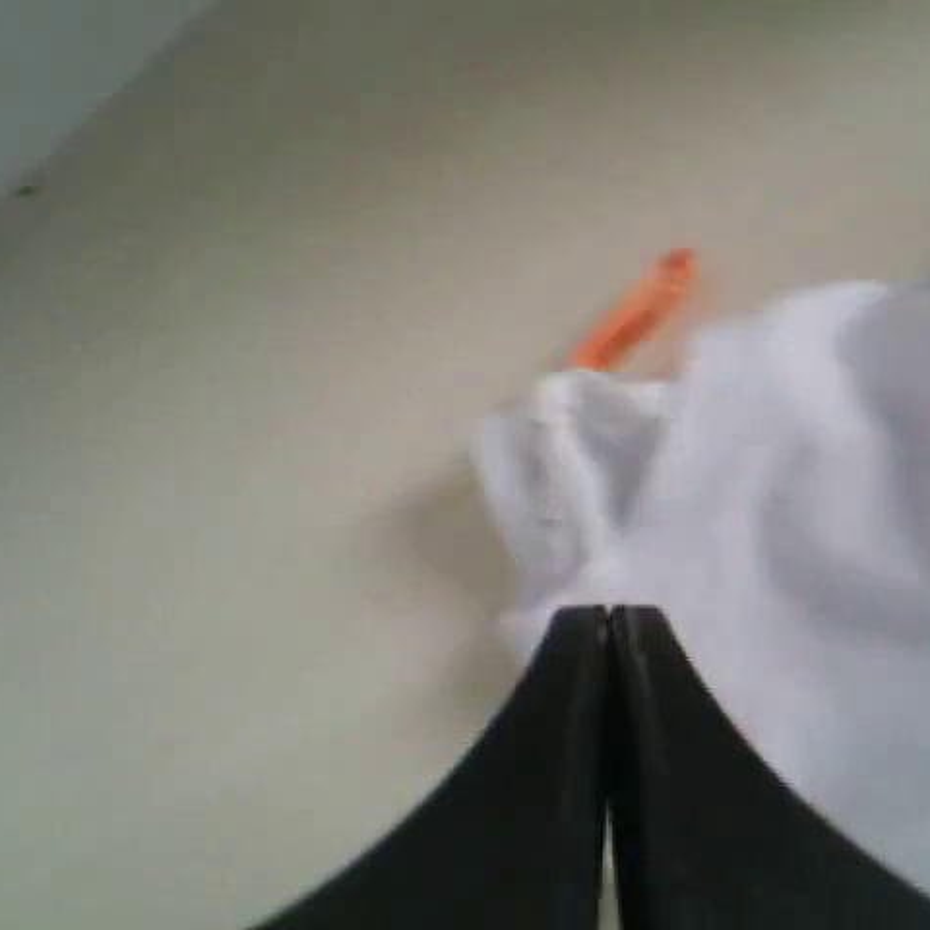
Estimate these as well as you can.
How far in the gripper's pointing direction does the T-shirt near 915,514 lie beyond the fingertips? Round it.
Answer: approximately 12 cm
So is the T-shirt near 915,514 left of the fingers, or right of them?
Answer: right
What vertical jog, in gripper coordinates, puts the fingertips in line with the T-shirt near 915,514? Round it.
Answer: 4 cm down
